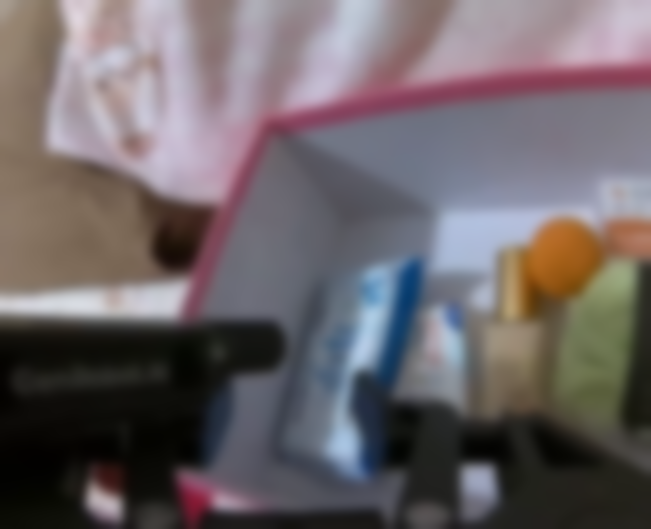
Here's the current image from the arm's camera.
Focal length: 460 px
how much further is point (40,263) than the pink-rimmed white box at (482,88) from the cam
Point (40,263) is farther by 26.1 cm.
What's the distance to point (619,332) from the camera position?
15.7 cm or so.
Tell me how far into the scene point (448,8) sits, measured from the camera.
That's 21.6 cm.
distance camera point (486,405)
It's 20.9 cm away.
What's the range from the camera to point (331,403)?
Somewhere near 24.5 cm.
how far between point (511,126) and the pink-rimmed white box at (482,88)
Somewhere around 2.9 cm.
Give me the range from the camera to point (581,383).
Approximately 16.8 cm.
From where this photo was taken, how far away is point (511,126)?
About 22.3 cm from the camera.
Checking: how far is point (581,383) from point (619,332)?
My estimate is 2.7 cm.
